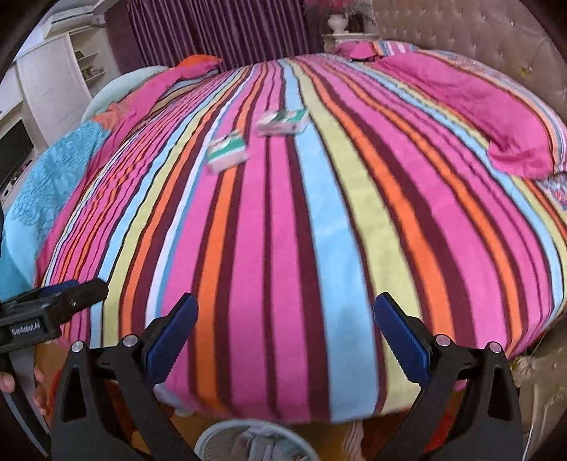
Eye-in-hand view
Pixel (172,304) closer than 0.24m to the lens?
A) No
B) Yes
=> B) Yes
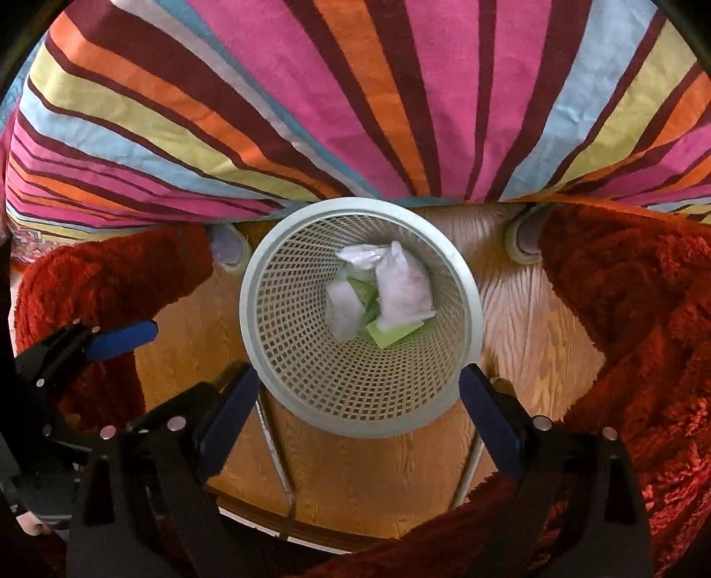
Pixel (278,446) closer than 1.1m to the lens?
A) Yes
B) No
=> A) Yes
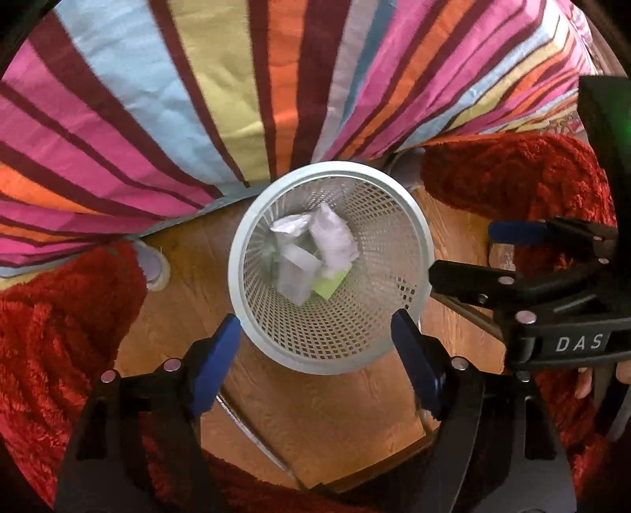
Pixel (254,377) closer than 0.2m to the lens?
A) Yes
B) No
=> B) No
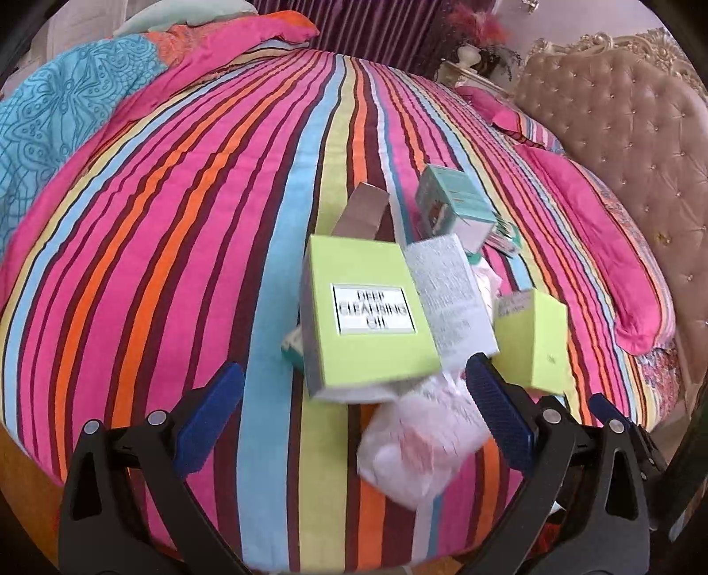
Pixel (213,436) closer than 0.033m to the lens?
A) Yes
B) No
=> B) No
